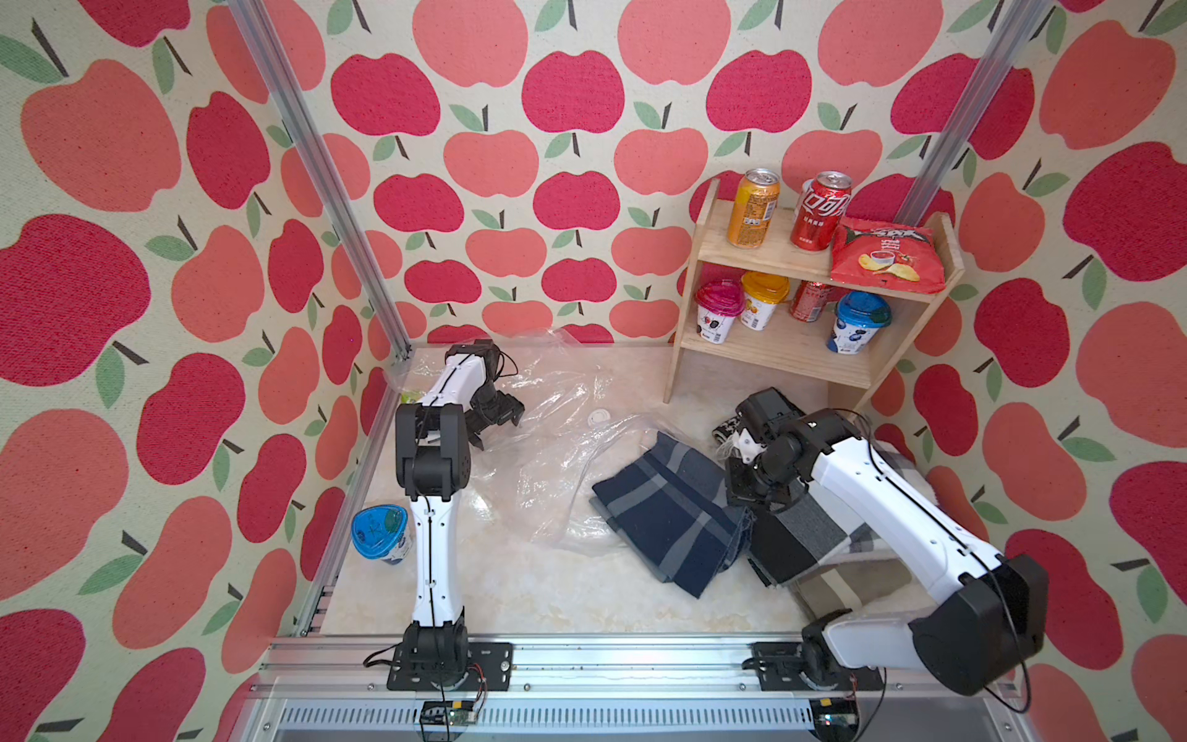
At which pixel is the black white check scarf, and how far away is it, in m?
(789, 543), 0.810 m
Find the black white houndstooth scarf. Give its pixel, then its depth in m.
(793, 409), 1.050 m
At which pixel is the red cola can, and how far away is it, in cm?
(822, 203), 70.9 cm
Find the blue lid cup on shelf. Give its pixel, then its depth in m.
(860, 315), 0.846 m
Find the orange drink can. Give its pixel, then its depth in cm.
(752, 213), 73.1 cm
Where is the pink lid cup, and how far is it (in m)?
(718, 301), 0.871 m
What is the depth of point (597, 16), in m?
0.740
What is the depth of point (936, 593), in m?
0.440
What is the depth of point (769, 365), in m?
0.917
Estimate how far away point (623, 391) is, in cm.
112.8
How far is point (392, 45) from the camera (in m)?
0.762
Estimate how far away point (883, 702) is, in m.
0.707
